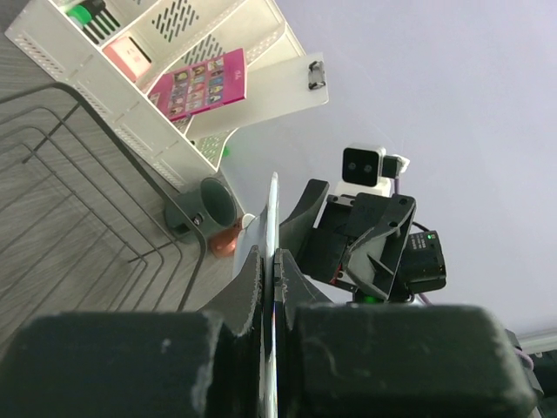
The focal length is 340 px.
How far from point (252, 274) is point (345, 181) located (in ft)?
0.972

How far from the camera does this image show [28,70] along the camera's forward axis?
0.450m

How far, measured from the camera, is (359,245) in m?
0.265

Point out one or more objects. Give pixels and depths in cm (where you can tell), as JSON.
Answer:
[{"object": "grey mug", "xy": [211, 204]}, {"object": "plate", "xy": [274, 196], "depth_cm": 16.2}]

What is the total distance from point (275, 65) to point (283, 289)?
0.646 m

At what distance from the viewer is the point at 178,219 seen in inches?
21.62

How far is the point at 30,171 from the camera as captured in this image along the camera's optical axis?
40.1 centimetres

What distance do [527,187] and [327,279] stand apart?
61.6cm

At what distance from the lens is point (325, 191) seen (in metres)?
0.366

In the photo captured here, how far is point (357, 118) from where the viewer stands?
0.743 meters

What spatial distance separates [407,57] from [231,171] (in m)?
0.468

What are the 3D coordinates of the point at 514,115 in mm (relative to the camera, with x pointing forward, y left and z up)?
(670, -467, 189)

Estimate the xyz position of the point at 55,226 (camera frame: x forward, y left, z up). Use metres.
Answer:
(0.401, 0.266, -0.019)

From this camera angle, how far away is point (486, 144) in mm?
699

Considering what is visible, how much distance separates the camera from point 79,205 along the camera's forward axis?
440 millimetres

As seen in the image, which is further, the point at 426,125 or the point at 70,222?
the point at 426,125

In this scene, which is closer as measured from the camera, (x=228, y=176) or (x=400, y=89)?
(x=400, y=89)
